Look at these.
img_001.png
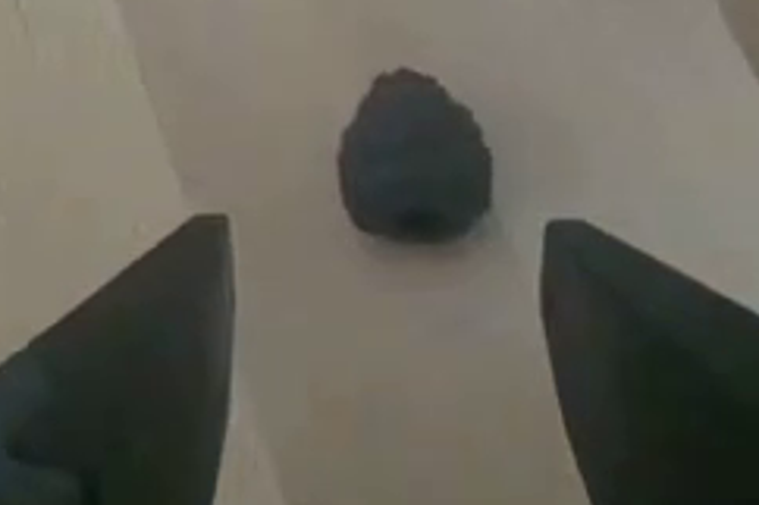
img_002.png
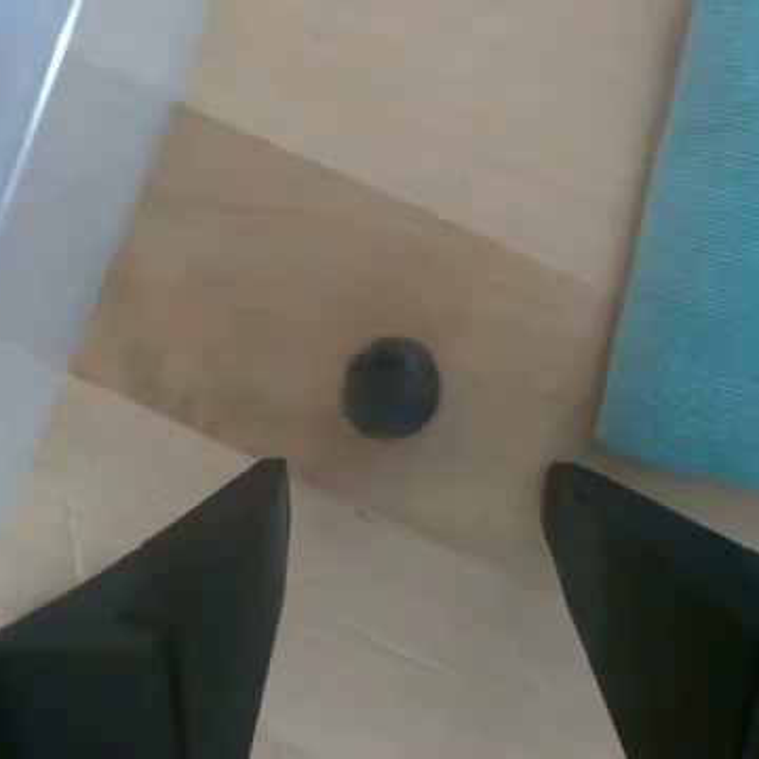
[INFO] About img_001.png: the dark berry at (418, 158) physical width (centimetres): 2.3
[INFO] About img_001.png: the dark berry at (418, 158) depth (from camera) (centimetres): 15.1
